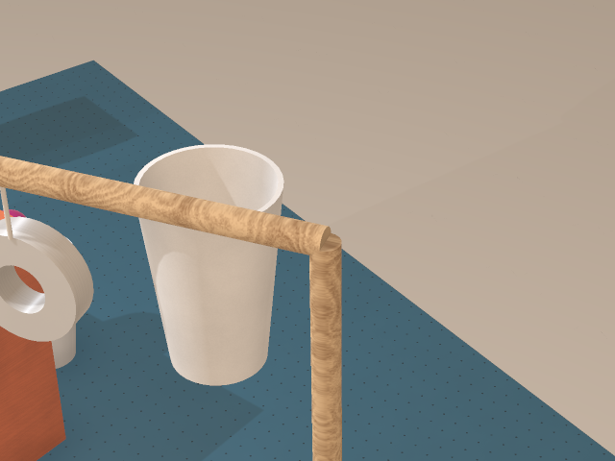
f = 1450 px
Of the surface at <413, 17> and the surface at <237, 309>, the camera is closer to the surface at <237, 309>.
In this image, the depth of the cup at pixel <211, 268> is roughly 73.6 cm.
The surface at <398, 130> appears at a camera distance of 285.5 cm.
